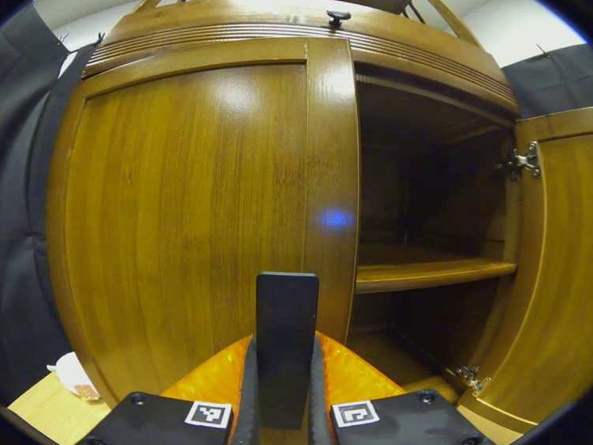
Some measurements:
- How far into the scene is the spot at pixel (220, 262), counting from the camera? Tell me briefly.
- Roughly 17.1 cm from the viewpoint.
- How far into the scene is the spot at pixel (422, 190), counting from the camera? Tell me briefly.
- Roughly 49.7 cm from the viewpoint.
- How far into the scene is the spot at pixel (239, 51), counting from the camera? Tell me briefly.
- Roughly 15.7 cm from the viewpoint.
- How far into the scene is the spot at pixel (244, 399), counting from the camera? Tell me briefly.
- Roughly 7.3 cm from the viewpoint.
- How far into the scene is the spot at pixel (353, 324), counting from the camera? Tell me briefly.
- Roughly 56.9 cm from the viewpoint.
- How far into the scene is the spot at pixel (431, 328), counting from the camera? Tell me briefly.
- Roughly 41.9 cm from the viewpoint.
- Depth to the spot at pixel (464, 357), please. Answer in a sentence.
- It's 29.7 cm away.
